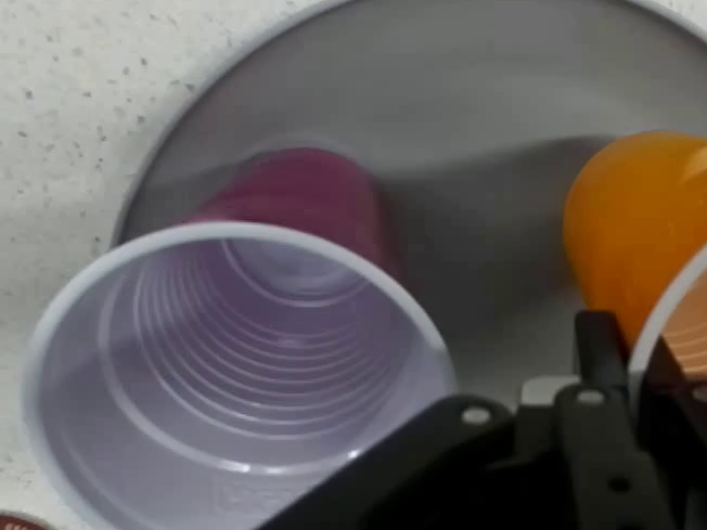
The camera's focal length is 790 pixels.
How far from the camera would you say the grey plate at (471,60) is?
0.258 m.

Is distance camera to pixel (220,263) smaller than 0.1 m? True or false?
False.

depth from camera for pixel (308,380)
0.259 m.

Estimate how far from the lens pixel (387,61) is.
0.259 m.

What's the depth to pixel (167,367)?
0.233 m.

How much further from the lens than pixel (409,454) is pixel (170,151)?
0.163 m.

